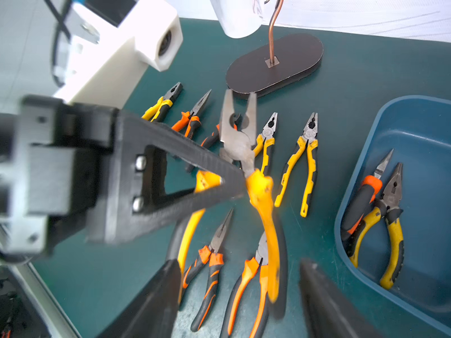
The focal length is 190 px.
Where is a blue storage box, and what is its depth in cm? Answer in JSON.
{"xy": [442, 135], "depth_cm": 28.6}
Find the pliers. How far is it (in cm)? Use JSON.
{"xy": [307, 141], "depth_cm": 33.4}
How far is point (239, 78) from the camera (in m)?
0.436
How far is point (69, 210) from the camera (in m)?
0.089
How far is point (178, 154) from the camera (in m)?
0.117
